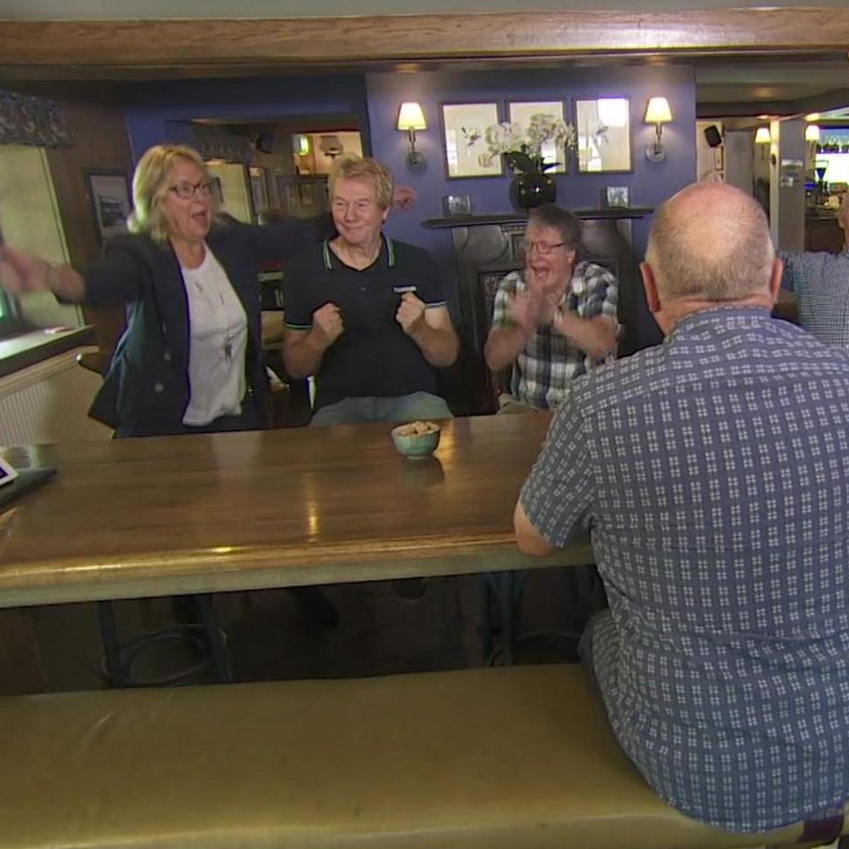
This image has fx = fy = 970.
Say which is more distant from the camera: the bald man seen from behind at column 732, row 537 or the blonde woman with glasses at column 176, row 302. Reply in plain English.
The blonde woman with glasses, I'd say.
Estimate depth: pixel column 830, row 626. (Unit: metres) Roughly is fine. Reply in plain English.
Somewhere near 1.3 m.
Pixel column 813, row 9 vs pixel column 739, row 316, which is nearer the lens? Reply in plain English.
Pretty sure it's pixel column 739, row 316.
Estimate depth: pixel column 627, row 403. (Unit: metres) Roughly is fine. Reply in plain English.
1.2 m, roughly.
How far off is the blonde woman with glasses at column 176, row 302 from the bald man seen from behind at column 732, row 537? (Unit: metres) Roughly is fine. Reply in plain English.
Estimated: 1.6 m.
